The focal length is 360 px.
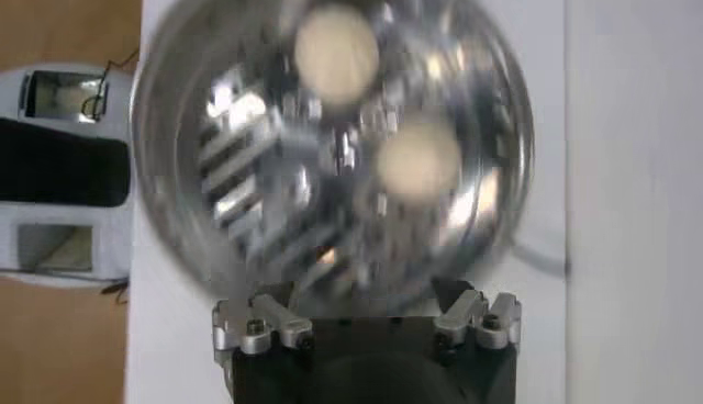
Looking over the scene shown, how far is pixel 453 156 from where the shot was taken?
32.1 cm

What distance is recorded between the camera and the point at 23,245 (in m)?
0.883

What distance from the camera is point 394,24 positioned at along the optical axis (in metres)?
0.341

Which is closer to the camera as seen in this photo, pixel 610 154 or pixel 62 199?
pixel 610 154

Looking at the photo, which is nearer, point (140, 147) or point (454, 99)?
point (140, 147)

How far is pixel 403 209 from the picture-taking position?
34.1cm

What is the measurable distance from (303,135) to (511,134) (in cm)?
17.7

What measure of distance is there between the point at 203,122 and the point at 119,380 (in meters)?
1.175

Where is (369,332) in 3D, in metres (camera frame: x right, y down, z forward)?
(0.007, 0.055, 0.161)

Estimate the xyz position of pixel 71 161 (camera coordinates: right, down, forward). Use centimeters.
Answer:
(-62.7, -10.4, 79.6)

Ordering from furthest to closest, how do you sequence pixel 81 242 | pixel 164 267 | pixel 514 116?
pixel 81 242
pixel 164 267
pixel 514 116

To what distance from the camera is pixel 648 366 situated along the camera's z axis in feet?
1.694

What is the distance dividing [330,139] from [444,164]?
10.6 centimetres

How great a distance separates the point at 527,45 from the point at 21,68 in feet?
3.788

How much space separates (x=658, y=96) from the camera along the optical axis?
54.8 centimetres

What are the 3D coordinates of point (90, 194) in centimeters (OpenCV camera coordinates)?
(-62.8, -3.3, 85.5)

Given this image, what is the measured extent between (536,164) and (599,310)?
0.749 feet

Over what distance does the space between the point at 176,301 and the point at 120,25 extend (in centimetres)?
111.0

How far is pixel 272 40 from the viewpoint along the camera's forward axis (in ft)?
1.081

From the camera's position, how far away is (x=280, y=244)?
0.324m

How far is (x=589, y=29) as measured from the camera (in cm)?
53.4

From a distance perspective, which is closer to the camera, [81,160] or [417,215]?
[417,215]

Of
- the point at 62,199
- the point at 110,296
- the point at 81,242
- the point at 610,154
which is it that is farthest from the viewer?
the point at 110,296
